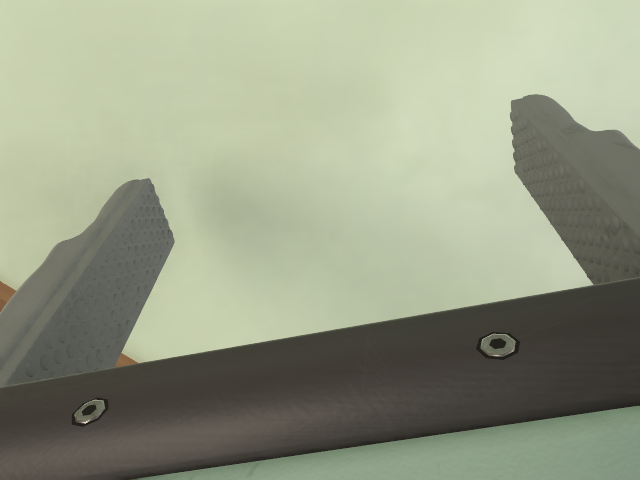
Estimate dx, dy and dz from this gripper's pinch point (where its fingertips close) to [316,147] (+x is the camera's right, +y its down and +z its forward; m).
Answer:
(-0.005, -0.016, 0.046)

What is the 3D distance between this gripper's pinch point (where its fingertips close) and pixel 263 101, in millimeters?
54

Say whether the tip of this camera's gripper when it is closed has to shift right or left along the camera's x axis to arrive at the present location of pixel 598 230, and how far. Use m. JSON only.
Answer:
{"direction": "right", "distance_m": 0.052}

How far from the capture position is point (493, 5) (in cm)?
23.2

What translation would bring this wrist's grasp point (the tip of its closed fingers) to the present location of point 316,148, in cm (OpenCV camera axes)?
(-0.5, -1.6, 4.6)

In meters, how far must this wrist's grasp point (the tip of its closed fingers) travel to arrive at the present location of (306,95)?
0.053

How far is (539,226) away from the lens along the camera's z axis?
0.266 meters

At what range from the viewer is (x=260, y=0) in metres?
0.210

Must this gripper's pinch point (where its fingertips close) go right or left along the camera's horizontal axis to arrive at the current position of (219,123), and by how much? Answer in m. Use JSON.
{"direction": "left", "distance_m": 0.041}

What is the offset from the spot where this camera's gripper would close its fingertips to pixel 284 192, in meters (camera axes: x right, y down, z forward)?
(-0.018, 0.001, 0.048)

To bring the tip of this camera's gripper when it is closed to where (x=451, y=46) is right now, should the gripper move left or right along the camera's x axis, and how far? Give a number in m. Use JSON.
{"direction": "right", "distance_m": 0.048}

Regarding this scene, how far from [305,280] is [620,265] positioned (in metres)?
0.151

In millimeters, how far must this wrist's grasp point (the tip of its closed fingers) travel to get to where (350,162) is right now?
53

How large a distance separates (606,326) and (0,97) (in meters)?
0.201

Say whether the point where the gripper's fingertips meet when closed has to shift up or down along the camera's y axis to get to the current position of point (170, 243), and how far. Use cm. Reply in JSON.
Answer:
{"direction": "down", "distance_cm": 2.1}

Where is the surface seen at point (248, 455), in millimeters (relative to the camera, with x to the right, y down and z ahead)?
(-8, 23, 62)

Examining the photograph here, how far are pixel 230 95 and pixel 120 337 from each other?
10.5cm

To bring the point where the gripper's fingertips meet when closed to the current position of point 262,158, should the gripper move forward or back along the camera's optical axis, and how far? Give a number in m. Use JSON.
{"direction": "forward", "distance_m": 0.042}

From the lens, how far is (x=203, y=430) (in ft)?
0.219

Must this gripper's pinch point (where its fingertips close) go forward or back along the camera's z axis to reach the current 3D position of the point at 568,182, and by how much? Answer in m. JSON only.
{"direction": "back", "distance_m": 0.053}
